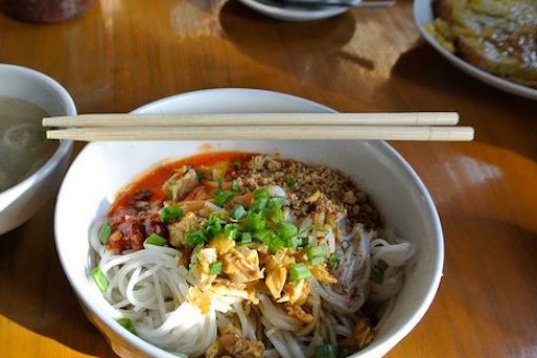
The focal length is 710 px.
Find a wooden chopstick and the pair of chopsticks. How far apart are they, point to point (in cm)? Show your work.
Wooden chopstick: pixel (263, 134), depth ≈ 34.1 cm
Pair of chopsticks: pixel (259, 128), depth ≈ 34.2 cm
Offset in the image plane ≈ 0.4 cm
Depth offset = 34.2 - 34.1 = 0.1 cm
Straight-line distance = √(offset in the image plane² + depth offset²) = √(0.4² + 0.1²) = 0.4 cm
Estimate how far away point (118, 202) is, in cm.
38.0
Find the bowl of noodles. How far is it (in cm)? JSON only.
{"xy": [249, 252], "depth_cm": 31.9}
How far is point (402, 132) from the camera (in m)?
0.33
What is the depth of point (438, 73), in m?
0.51
